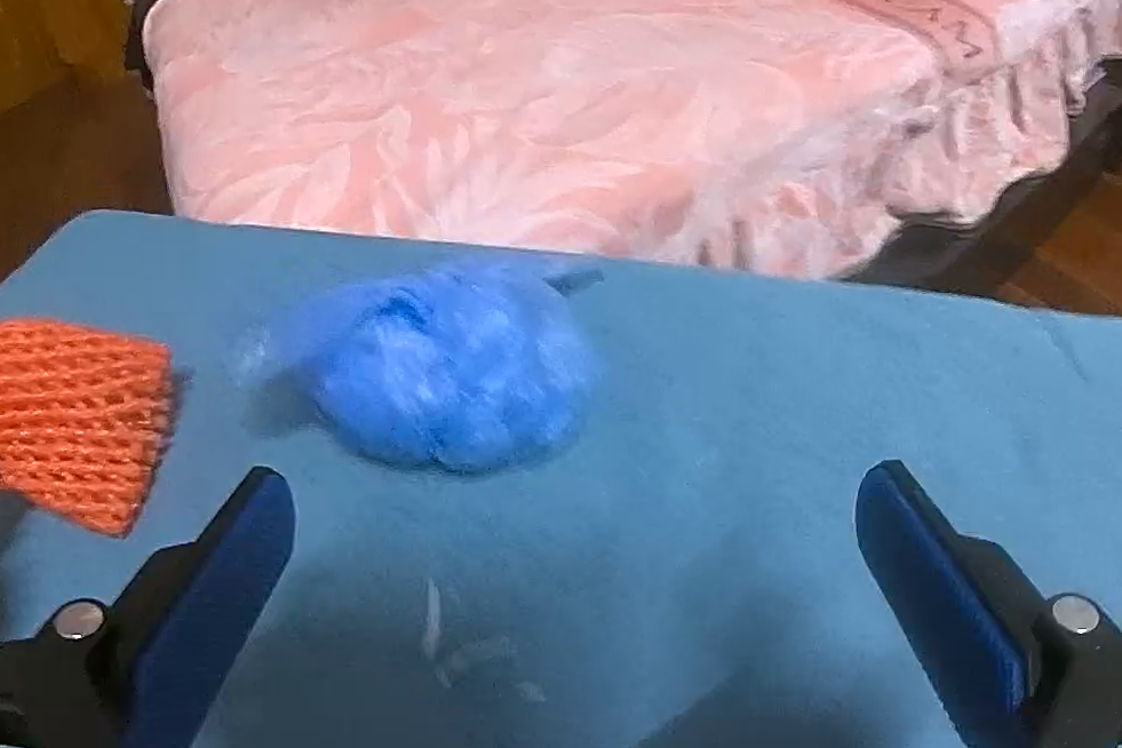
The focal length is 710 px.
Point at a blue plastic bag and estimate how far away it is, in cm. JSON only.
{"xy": [456, 364], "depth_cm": 18.5}
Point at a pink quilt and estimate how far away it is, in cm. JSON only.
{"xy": [666, 100], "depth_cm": 49.1}
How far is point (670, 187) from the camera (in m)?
0.439
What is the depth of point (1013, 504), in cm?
16.5
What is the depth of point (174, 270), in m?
0.308
